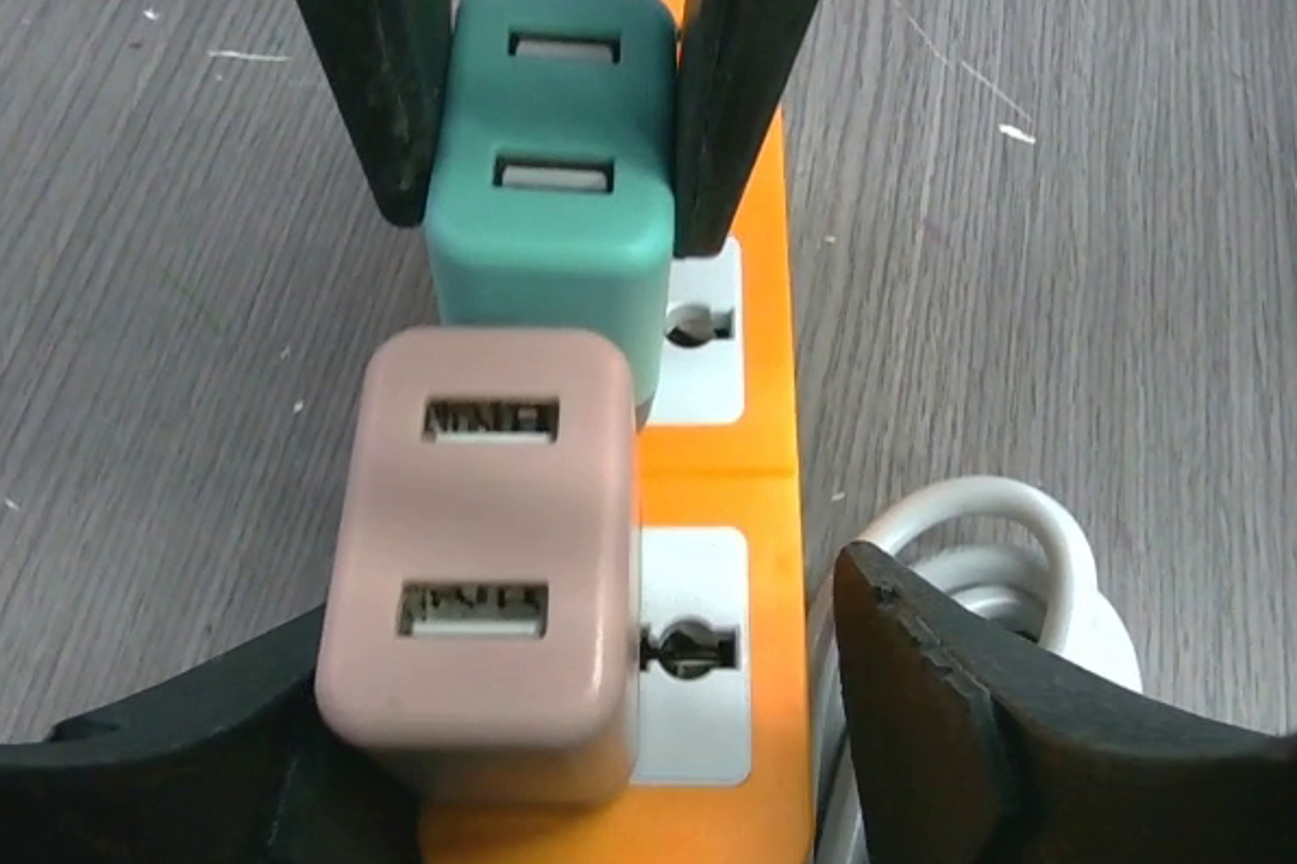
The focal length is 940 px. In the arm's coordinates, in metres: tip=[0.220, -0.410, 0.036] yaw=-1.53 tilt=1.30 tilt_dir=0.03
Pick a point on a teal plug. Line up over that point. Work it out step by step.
Teal plug: pixel (547, 223)
Spot straight below the gripper: (649, 558)
Offset right in the picture ≈ -0.012 m
Offset up in the picture ≈ 0.014 m
Picture right, in the arm's axes = (cos(yaw), sin(yaw)) = (cos(-1.53), sin(-1.53)) = (0.041, -0.999)
Picture up, in the arm's axes = (-sin(yaw), cos(yaw)) = (0.999, 0.041)
Move = offset right × picture right + offset up × picture up = -0.012 × (0.041, -0.999) + 0.014 × (0.999, 0.041) = (0.013, 0.013) m
New position = tip + move = (0.220, -0.410) + (0.013, 0.013) = (0.233, -0.397) m
Distance to move = √(0.013² + 0.013²) = 0.018 m
Lined up before moving (within 0.02 m)? 0.018 < 0.02, so yes
